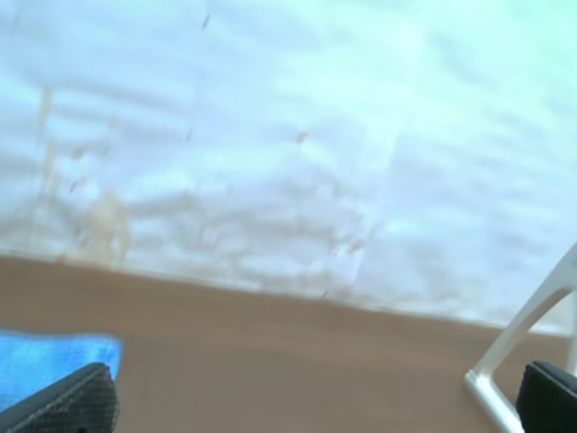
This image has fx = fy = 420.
Is the cloth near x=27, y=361 to your left, gripper-wise? Reply YES or NO.

YES

In the approach direction, what's the distance between the fingertips and the cloth?

The cloth: 9 in.

